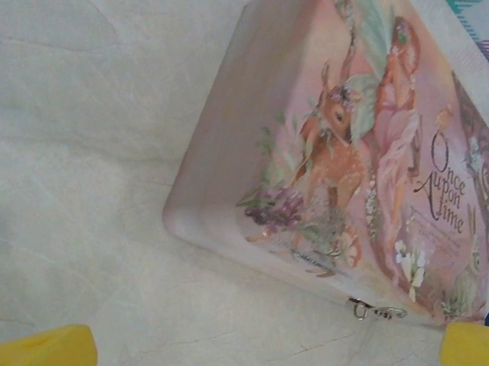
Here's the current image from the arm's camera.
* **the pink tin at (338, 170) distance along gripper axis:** 8 cm
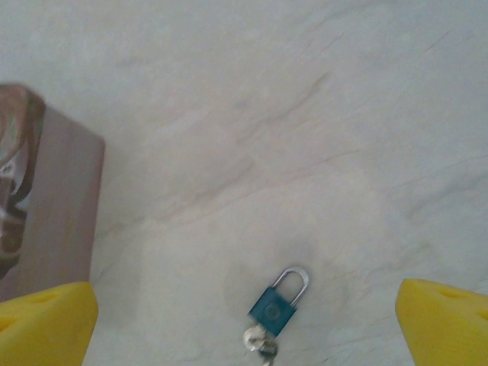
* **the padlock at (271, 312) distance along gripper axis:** 8 cm
